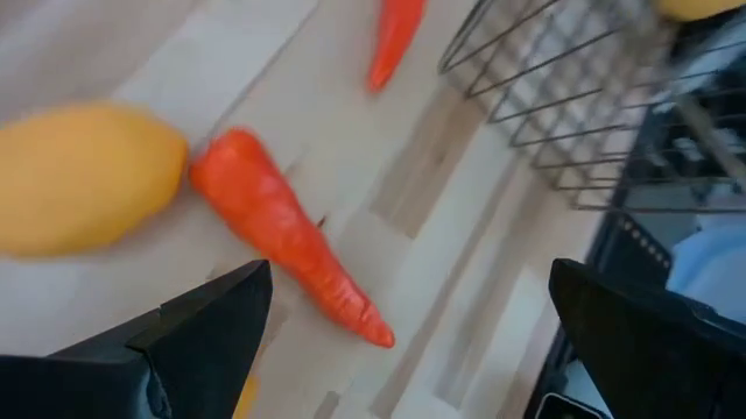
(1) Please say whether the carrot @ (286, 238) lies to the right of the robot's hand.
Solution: Nope.
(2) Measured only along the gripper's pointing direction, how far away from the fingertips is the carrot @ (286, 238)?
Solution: 0.066 metres.
